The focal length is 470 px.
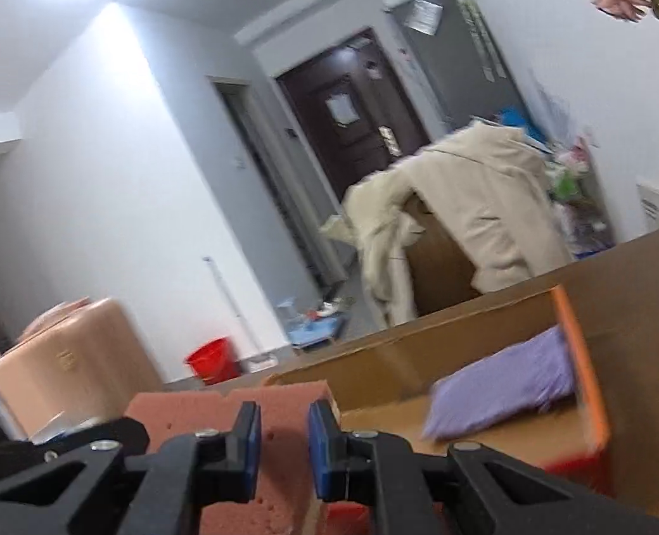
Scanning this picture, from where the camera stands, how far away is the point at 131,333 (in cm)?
74.8

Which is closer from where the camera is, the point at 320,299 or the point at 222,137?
the point at 222,137

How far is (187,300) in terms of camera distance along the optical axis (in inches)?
124.38

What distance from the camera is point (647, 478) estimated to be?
231 mm

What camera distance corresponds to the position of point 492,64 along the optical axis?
104.72 inches

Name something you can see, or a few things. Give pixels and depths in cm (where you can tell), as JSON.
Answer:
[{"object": "purple cloth", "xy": [504, 390], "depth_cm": 36.2}, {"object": "box", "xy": [580, 352], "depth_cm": 28.5}, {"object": "pink sponge", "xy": [187, 409]}]

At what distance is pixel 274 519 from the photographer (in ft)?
0.40

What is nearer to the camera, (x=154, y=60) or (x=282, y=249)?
(x=154, y=60)

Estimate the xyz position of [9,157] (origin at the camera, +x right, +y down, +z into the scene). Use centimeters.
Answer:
(-260.4, -97.3, 316.3)

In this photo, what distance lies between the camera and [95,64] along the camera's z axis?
2.77 meters

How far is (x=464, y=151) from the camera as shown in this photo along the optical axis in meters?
1.09

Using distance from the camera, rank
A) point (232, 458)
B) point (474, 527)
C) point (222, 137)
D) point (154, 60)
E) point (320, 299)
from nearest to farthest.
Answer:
1. point (474, 527)
2. point (232, 458)
3. point (154, 60)
4. point (222, 137)
5. point (320, 299)

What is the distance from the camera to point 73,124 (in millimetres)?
2942

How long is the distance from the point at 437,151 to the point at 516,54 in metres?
1.58

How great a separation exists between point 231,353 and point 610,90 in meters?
2.74

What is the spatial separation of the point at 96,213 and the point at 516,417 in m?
3.36

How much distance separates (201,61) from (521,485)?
396.1 centimetres

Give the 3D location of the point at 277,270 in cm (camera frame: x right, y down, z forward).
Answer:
(-37.0, 2.2, 333.8)
